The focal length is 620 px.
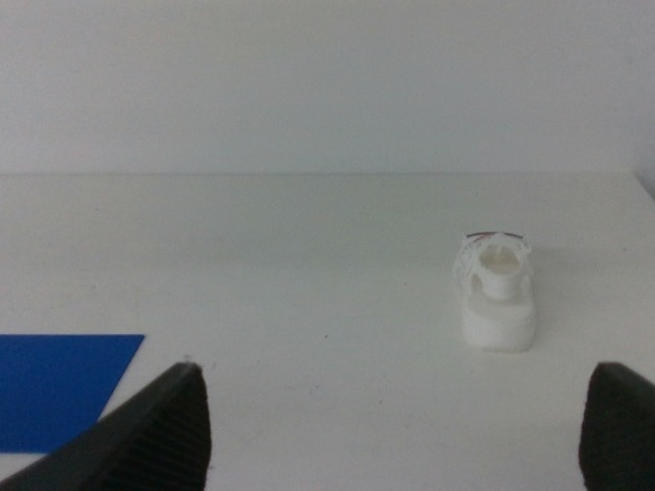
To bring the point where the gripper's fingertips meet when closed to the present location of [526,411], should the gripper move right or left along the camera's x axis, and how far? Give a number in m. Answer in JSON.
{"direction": "right", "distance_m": 0.095}

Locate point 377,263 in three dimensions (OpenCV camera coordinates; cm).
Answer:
(3.9, 1.4, 47.6)

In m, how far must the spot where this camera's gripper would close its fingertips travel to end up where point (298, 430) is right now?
0.22

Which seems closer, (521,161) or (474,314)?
(474,314)

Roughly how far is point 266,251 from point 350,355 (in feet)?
0.50

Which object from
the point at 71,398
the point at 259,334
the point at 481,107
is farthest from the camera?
the point at 481,107

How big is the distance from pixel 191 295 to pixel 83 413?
0.12 metres

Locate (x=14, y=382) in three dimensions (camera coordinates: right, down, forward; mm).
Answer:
(-187, 82, 380)

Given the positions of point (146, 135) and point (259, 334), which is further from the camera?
point (146, 135)

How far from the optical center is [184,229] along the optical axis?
1.795ft

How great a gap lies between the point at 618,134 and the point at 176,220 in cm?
43.4

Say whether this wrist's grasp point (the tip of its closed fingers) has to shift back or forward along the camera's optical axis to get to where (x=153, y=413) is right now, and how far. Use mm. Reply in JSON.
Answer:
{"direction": "back", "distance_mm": 24}

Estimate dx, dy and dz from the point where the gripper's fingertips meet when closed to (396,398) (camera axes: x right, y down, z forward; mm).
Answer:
(26, 54, 227)

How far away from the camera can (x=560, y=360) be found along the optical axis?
366mm

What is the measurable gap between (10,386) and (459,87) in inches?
17.66

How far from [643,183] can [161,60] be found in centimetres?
49.5

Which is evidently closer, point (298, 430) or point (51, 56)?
point (298, 430)

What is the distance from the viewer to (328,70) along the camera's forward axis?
1.948 feet

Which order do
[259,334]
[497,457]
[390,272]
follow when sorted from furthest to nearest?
1. [390,272]
2. [259,334]
3. [497,457]

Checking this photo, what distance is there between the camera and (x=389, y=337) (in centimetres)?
39.4

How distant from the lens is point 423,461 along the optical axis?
30.6 cm

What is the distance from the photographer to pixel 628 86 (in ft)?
1.89

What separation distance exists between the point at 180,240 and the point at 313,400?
233 millimetres

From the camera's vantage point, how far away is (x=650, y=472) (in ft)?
0.30

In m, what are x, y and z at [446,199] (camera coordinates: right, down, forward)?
(0.112, -0.043, 0.573)

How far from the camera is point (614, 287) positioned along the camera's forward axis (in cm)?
42.9

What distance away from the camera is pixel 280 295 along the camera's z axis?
1.460 ft
